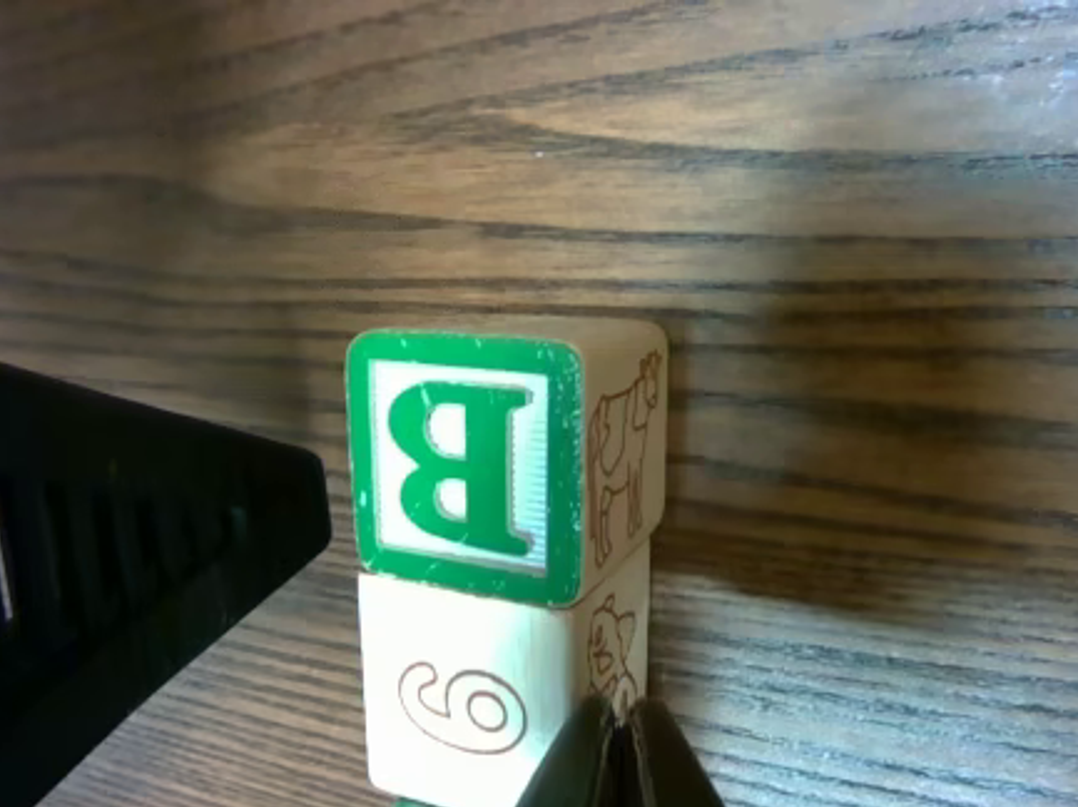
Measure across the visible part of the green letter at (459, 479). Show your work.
Actual span ≈ 1.8 cm
Edges: (459, 384), (459, 541)
Apparent span = 541 - 384 = 157 px
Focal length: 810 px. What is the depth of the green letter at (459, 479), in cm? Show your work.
Depth = focal length · actual span / apparent span = 810 · 1.8 / 157 = 9.3 cm
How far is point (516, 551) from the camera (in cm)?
9.0
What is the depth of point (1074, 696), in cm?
10.2
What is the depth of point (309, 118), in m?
0.123
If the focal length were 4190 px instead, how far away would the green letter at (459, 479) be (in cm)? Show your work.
Depth = focal length · actual span / apparent span = 4190 · 1.8 / 157 = 48.0 cm
